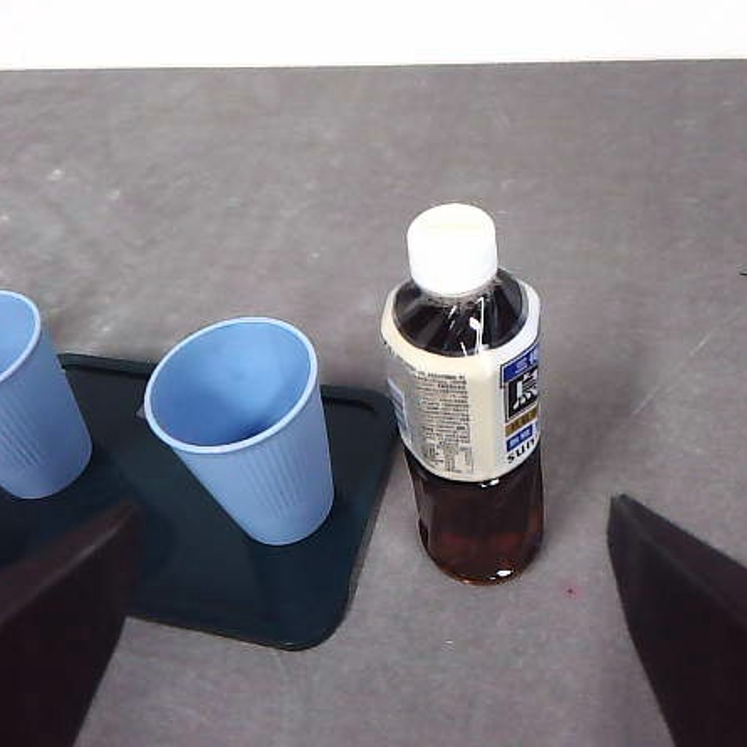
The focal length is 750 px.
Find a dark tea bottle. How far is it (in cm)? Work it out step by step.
Position in the image: (470, 422)
Edge pixels: (391, 395), (539, 391)
Span in pixels = √((539 − 391)² + (395 − 391)²) = 148 px
True span ≈ 5.7 cm
Depth = focal length × true span / span in pixels = 750 × 5.7 / 148 = 28.9 cm
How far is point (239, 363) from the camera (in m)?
0.398
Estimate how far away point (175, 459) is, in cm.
46.0
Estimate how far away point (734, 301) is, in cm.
48.7
